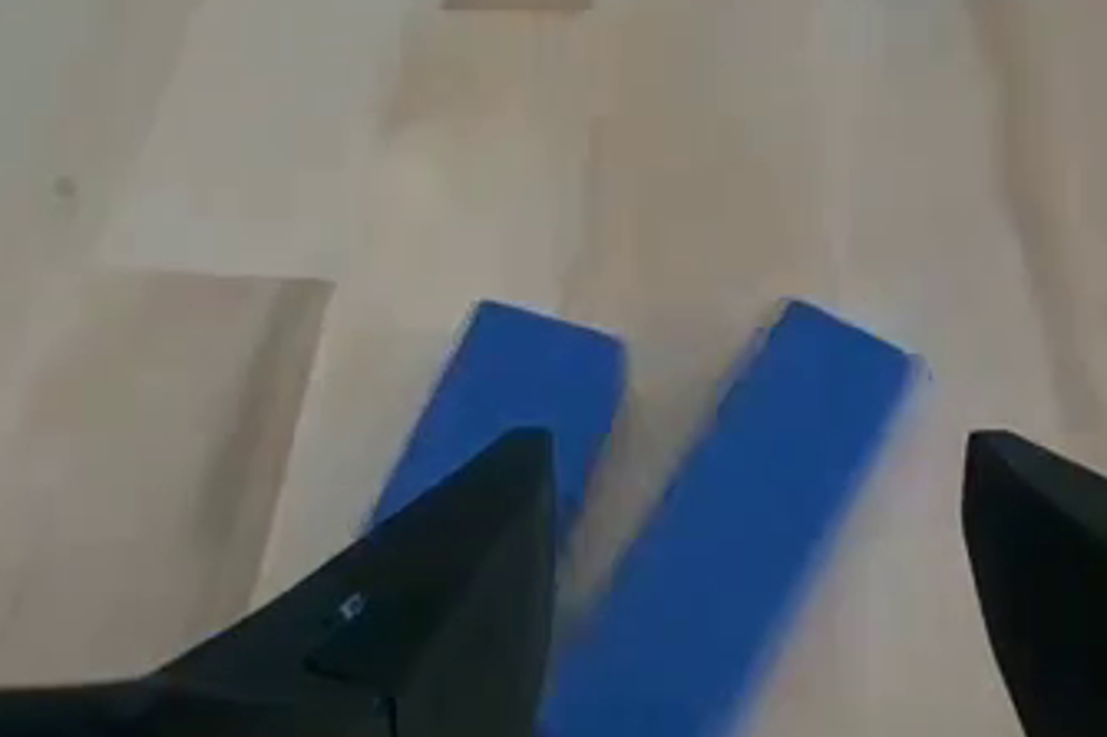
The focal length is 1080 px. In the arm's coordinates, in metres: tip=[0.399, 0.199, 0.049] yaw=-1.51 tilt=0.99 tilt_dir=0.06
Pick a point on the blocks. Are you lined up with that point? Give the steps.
Blocks: at (682, 517)
Where the gripper would land, going straight down: (765, 611)
Error right in the picture ≈ -0.011 m
Error up in the picture ≈ 0.012 m
Picture right, in the arm's axes = (cos(yaw), sin(yaw)) = (cos(-1.51), sin(-1.51)) = (0.061, -0.998)
Picture up, in the arm's axes = (-sin(yaw), cos(yaw)) = (0.998, 0.061)
Move = error right × picture right + error up × picture up = -0.011 × (0.061, -0.998) + 0.012 × (0.998, 0.061) = (0.011, 0.012) m
New position = tip + move = (0.399, 0.199) + (0.011, 0.012) = (0.410, 0.211) m
Length of the move = √(0.011² + 0.012²) = 0.016 m
Lined up (within 0.02 m)? 0.016 < 0.02, so yes
